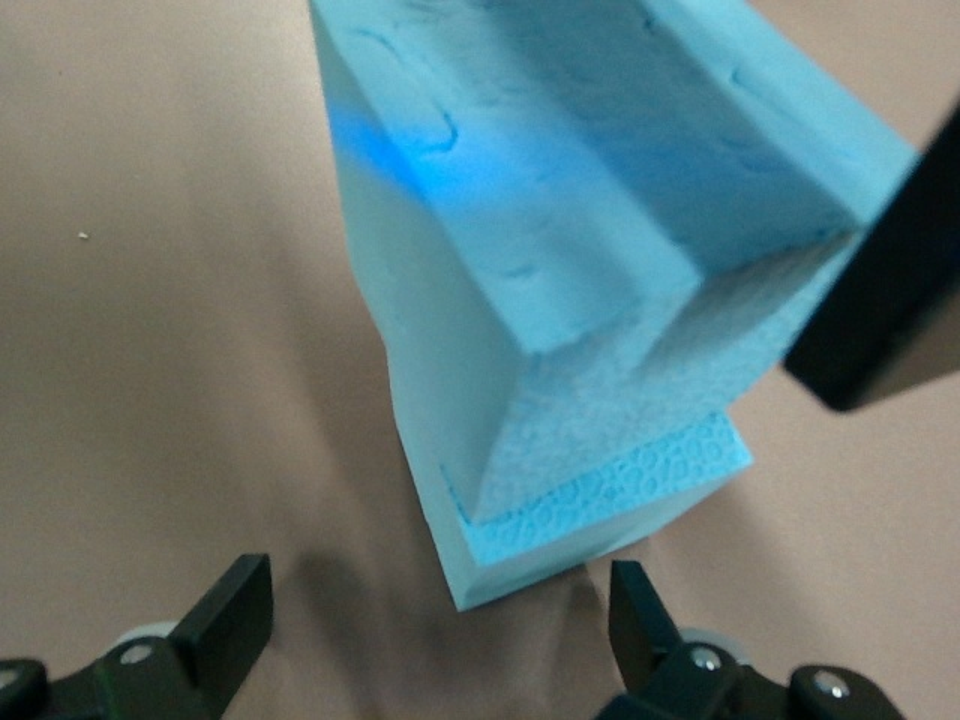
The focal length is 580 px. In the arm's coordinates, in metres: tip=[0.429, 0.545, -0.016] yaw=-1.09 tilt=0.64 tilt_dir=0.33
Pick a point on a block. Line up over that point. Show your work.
Block: at (608, 198)
Going straight down, the gripper lands at: (445, 573)
Error right in the picture ≈ 0.010 m
Error up in the picture ≈ 0.016 m
Picture right, in the arm's axes = (cos(yaw), sin(yaw)) = (cos(-1.09), sin(-1.09)) = (0.462, -0.887)
Picture up, in the arm's axes = (-sin(yaw), cos(yaw)) = (0.887, 0.462)
Move = error right · picture right + error up · picture up = 0.010 · (0.462, -0.887) + 0.016 · (0.887, 0.462) = (0.019, -0.001) m
Goal = tip + move = (0.429, 0.545) + (0.019, -0.001) = (0.448, 0.544) m
Distance to move = √(0.019² + (-0.001)²) = 0.019 m
Lined up to begin with (within 0.02 m)? 0.019 < 0.02, so yes
